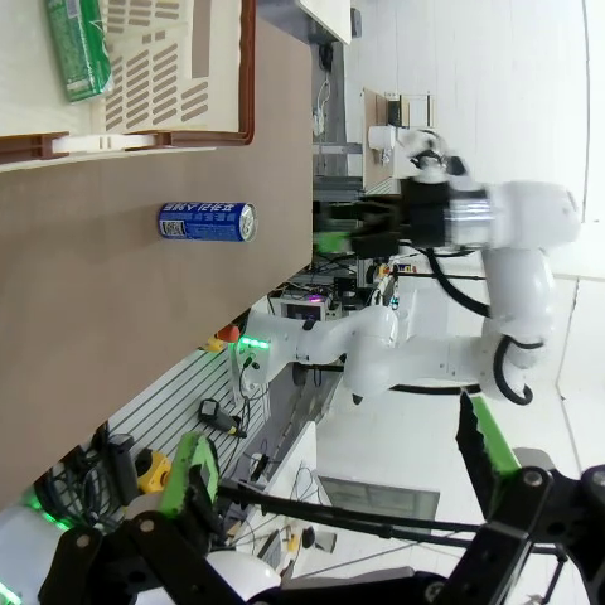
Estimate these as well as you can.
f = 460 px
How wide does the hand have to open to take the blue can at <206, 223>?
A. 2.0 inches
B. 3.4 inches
A. 2.0 inches
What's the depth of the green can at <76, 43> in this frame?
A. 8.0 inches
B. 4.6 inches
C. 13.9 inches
C. 13.9 inches
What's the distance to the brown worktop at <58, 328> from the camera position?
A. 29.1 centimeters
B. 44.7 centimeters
B. 44.7 centimeters
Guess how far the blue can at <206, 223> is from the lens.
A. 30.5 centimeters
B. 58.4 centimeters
B. 58.4 centimeters
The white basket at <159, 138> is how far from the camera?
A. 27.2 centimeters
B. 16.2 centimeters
A. 27.2 centimeters
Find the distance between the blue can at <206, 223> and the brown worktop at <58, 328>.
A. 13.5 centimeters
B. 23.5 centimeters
B. 23.5 centimeters
